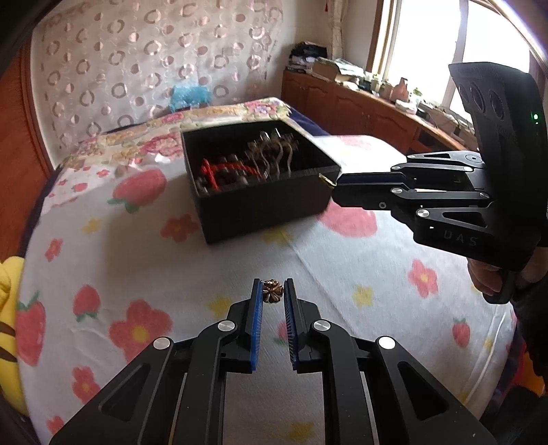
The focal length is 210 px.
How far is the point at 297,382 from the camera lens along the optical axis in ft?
0.366

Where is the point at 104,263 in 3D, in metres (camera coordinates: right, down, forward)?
(-0.156, 0.028, 0.147)

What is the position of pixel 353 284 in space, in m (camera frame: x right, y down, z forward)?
(0.067, 0.043, 0.164)

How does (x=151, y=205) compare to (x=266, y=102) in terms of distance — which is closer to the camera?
(x=151, y=205)

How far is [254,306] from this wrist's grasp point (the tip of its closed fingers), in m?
0.039

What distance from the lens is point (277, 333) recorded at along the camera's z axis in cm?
13.4

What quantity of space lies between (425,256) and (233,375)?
22.4 cm

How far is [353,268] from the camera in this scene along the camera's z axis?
0.175 m

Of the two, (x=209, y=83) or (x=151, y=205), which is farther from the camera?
(x=209, y=83)

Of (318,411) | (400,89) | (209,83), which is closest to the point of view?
(318,411)

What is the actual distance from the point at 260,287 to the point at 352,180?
10.2cm

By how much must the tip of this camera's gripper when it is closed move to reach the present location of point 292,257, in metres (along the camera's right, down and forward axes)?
(0.016, -0.014, 0.046)

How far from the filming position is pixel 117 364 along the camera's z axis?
97 mm

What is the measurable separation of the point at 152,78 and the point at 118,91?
315 mm

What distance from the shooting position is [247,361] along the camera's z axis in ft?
0.216

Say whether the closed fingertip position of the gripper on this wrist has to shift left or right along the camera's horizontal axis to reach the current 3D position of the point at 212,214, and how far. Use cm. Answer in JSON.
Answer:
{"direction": "left", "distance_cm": 4.4}

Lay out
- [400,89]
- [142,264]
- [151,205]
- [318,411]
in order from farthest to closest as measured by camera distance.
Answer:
[400,89], [151,205], [142,264], [318,411]

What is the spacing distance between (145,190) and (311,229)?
19.6 centimetres

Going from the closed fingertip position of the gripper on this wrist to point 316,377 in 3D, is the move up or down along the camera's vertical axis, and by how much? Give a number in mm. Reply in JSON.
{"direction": "down", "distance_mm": 61}

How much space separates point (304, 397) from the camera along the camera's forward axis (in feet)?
0.342

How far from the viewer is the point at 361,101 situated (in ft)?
3.913

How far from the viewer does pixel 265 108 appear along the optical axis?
116.8 cm

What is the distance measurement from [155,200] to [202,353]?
0.638ft

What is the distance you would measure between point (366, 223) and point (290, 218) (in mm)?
87

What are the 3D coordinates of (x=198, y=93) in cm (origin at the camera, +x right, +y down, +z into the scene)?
(-67.3, -124.1, 148.9)

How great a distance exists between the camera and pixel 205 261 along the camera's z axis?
0.542 feet

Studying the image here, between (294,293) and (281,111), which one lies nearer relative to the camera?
(294,293)
